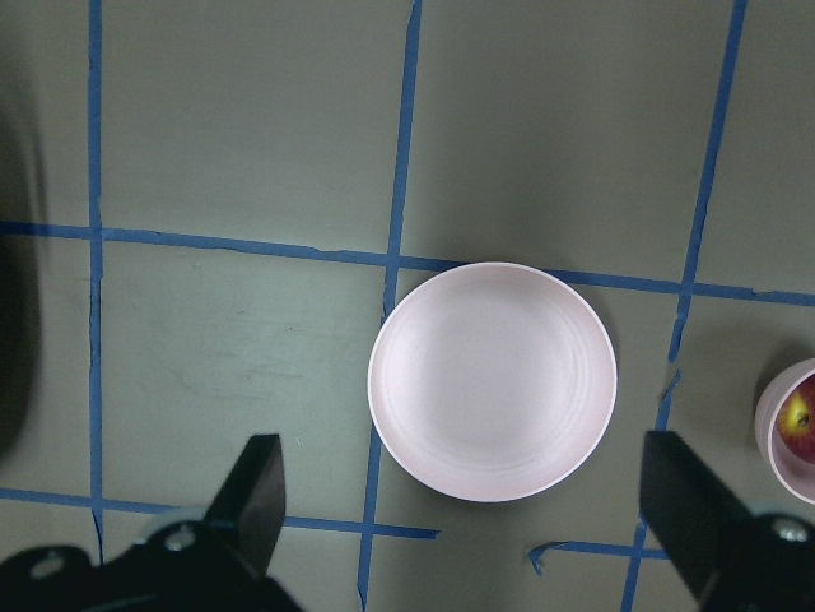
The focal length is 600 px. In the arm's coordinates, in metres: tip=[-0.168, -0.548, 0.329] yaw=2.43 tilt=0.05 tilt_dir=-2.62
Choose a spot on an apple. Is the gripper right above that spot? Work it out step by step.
Apple: pixel (796, 417)
Where the gripper would land: (435, 290)
Gap right in the image ≈ 0.294 m
Gap up in the image ≈ -0.110 m
Image right, in the arm's axes = (cos(yaw), sin(yaw)) = (cos(2.43), sin(2.43)) = (-0.757, 0.653)
Image up, in the arm's axes = (-sin(yaw), cos(yaw)) = (-0.653, -0.757)
Move = gap right * image right + gap up * image up = 0.294 * (-0.757, 0.653) + (-0.110) * (-0.653, -0.757) = (-0.151, 0.275) m
New position = tip + move = (-0.168, -0.548) + (-0.151, 0.275) = (-0.319, -0.273) m
Distance to move = sqrt((-0.151)^2 + 0.275^2) = 0.314 m
Lined up (within 0.02 m)? 0.314 >= 0.02, so no
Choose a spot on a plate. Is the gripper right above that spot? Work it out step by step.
Plate: pixel (493, 366)
Where the gripper would land: (435, 290)
Gap right in the image ≈ 0.047 m
Gap up in the image ≈ -0.067 m
Image right, in the arm's axes = (cos(yaw), sin(yaw)) = (cos(2.43), sin(2.43)) = (-0.757, 0.653)
Image up, in the arm's axes = (-sin(yaw), cos(yaw)) = (-0.653, -0.757)
Move = gap right * image right + gap up * image up = 0.047 * (-0.757, 0.653) + (-0.067) * (-0.653, -0.757) = (0.008, 0.081) m
New position = tip + move = (-0.168, -0.548) + (0.008, 0.081) = (-0.160, -0.467) m
Distance to move = sqrt(0.008^2 + 0.081^2) = 0.081 m
Lined up (within 0.02 m)? 0.081 >= 0.02, so no
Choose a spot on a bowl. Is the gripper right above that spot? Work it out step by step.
Bowl: pixel (793, 472)
Where the gripper would land: (435, 290)
Gap right in the image ≈ 0.290 m
Gap up in the image ≈ -0.153 m
Image right, in the arm's axes = (cos(yaw), sin(yaw)) = (cos(2.43), sin(2.43)) = (-0.757, 0.653)
Image up, in the arm's axes = (-sin(yaw), cos(yaw)) = (-0.653, -0.757)
Move = gap right * image right + gap up * image up = 0.290 * (-0.757, 0.653) + (-0.153) * (-0.653, -0.757) = (-0.120, 0.305) m
New position = tip + move = (-0.168, -0.548) + (-0.120, 0.305) = (-0.288, -0.243) m
Distance to move = sqrt((-0.120)^2 + 0.305^2) = 0.328 m
Lined up (within 0.02 m)? 0.328 >= 0.02, so no
